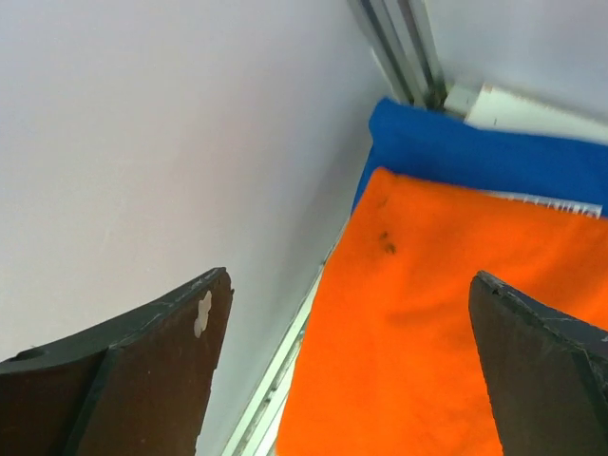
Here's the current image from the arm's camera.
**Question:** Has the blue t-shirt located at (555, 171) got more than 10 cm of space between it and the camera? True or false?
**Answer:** True.

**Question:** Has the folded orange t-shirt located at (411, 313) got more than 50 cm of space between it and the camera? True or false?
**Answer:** False.

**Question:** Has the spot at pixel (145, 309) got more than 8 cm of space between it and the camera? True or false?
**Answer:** True.

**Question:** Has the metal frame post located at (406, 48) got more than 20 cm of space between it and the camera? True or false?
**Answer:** True.

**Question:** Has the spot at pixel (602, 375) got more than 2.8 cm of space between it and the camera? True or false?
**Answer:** True.

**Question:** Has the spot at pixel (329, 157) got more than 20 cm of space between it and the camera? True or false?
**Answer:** True.

